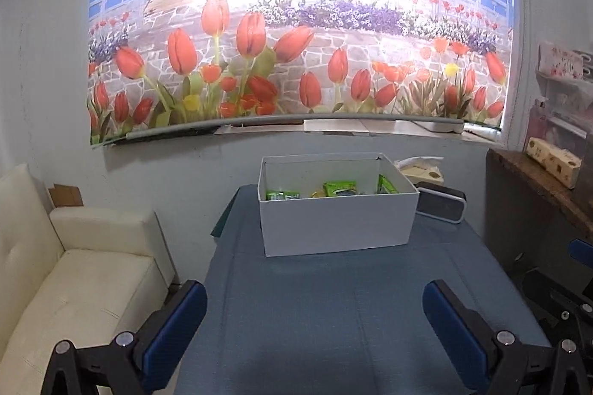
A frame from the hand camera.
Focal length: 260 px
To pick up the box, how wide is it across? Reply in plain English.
I'd say 28.1 centimetres.
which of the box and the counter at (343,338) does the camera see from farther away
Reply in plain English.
The box, by depth.
